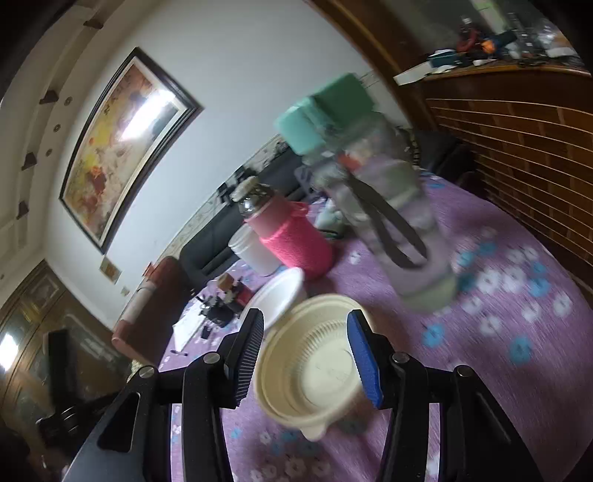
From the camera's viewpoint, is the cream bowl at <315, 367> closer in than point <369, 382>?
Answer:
No
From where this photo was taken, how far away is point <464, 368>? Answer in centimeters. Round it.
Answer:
Looks like 6 centimeters.
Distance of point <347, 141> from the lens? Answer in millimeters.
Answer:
About 110 millimeters.
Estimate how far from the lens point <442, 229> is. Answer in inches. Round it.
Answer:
10 inches.
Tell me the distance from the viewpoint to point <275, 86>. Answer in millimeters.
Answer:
It's 1267 millimeters away.
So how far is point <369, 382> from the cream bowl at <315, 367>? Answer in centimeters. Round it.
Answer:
Approximately 19 centimeters.
